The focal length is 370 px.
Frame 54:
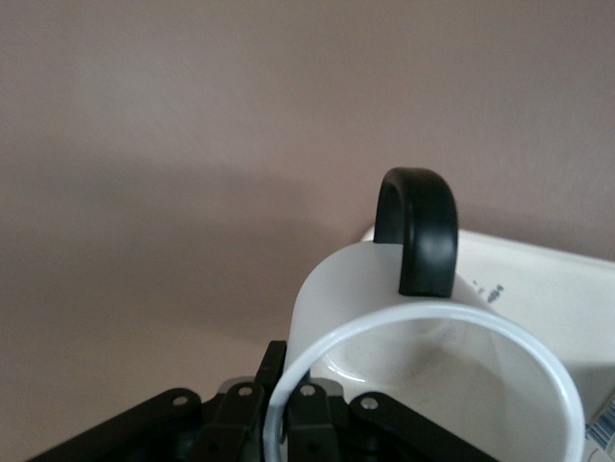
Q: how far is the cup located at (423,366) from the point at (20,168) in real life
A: ~35.8 centimeters
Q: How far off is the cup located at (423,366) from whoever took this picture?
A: ~18.8 centimeters
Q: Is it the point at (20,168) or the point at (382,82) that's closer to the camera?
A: The point at (382,82)
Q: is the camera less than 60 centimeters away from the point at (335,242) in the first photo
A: Yes
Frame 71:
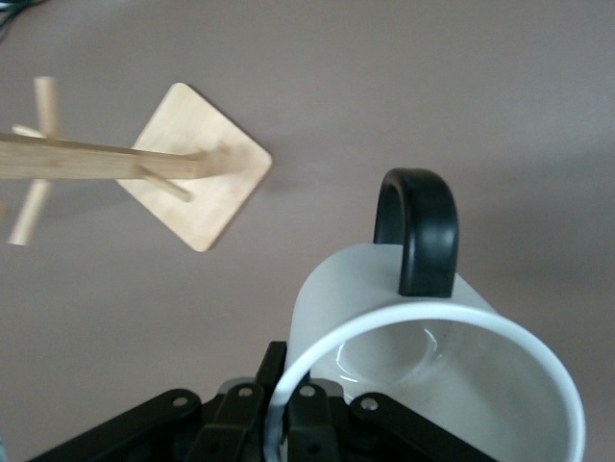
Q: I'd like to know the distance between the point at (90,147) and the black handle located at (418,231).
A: ~28.2 centimeters
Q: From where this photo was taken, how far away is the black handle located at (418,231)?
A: ~10.8 centimeters
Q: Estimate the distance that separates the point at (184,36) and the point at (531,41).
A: ~40.5 centimeters
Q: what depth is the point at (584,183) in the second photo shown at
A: ~40.9 centimeters
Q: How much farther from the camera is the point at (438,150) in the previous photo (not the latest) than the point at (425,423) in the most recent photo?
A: 17.7 centimeters
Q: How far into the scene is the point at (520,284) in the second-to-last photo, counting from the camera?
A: ~28.4 centimeters
